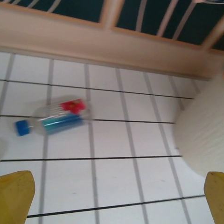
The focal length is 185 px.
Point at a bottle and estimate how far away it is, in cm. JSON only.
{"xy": [54, 120], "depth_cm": 41.8}
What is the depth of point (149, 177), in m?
0.422
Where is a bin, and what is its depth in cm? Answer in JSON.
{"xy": [222, 135], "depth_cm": 35.3}
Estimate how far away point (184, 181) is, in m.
0.443
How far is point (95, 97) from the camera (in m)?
0.502
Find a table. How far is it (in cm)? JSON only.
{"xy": [131, 177], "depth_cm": 40.9}
